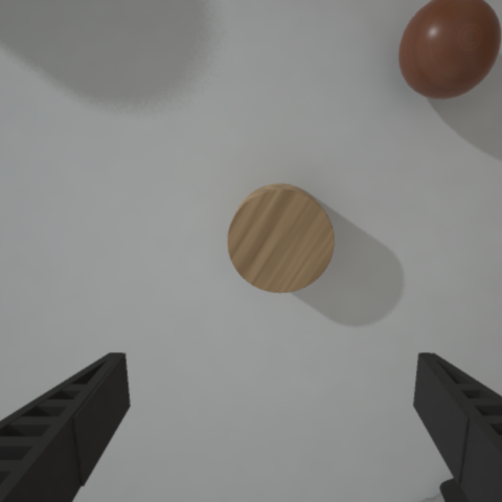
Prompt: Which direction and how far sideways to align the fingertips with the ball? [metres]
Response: right: 0.067 m

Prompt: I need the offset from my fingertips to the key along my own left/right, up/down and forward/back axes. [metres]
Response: right: 0.113 m, then down: 0.150 m, then forward: 0.108 m

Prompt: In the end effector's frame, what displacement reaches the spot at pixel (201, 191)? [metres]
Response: left: 0.037 m, then up: 0.044 m, then forward: 0.103 m

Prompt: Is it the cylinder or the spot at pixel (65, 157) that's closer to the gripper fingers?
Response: the cylinder

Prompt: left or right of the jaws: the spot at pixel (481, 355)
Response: right

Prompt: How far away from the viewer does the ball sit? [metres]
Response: 0.147 m

